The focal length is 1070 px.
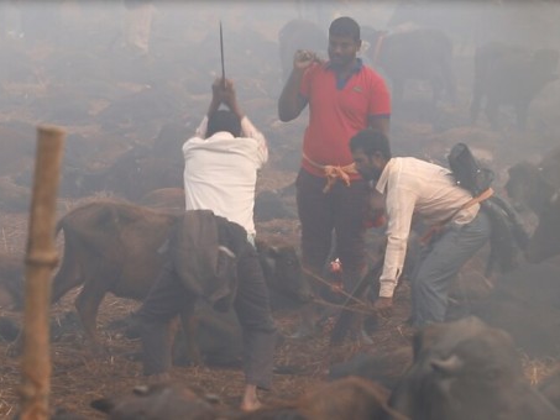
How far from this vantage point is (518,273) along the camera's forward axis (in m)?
10.2

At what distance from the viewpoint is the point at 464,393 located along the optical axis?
4910mm

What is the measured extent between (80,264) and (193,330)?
1.27 m

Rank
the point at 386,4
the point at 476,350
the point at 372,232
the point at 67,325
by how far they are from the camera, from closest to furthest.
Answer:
the point at 476,350 → the point at 67,325 → the point at 372,232 → the point at 386,4

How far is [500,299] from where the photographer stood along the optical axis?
9.61 metres

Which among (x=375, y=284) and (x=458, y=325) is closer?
(x=458, y=325)

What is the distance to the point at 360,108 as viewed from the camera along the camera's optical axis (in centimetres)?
909

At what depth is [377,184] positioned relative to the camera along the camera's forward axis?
7930 millimetres

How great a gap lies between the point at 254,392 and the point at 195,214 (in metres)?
1.29

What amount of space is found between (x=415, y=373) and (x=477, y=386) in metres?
0.33

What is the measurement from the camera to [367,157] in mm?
8089

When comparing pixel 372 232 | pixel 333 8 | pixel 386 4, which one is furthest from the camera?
pixel 386 4

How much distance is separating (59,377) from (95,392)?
46 centimetres

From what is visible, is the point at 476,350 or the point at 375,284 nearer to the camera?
the point at 476,350

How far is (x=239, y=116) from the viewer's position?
319 inches

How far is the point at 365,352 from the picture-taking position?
8425mm

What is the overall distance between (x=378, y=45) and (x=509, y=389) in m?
20.5

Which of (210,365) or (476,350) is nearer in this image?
(476,350)

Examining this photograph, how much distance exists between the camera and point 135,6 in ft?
103

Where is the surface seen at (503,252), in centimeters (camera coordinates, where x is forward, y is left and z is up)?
(845, -177, -34)

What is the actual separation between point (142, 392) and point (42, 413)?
2.80 feet

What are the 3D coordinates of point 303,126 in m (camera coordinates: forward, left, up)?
(22.30, -0.49, 1.73)

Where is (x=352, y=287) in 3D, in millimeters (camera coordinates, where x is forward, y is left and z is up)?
(9263, -630, -668)
